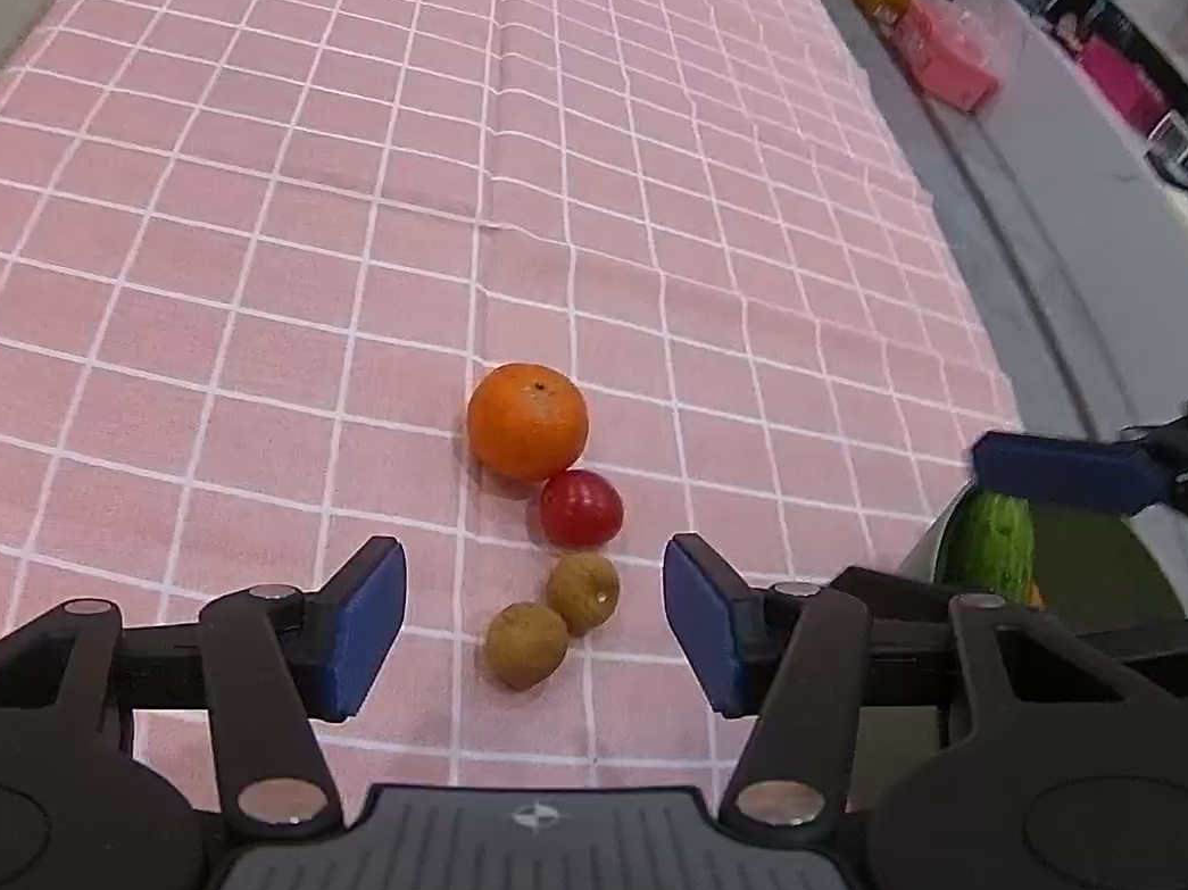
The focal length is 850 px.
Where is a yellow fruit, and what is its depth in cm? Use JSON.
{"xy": [583, 587], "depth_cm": 26.7}
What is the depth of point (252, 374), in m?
0.29
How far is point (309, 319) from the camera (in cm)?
31.6
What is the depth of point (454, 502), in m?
0.29
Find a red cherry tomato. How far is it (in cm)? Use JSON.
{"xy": [583, 509], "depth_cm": 28.5}
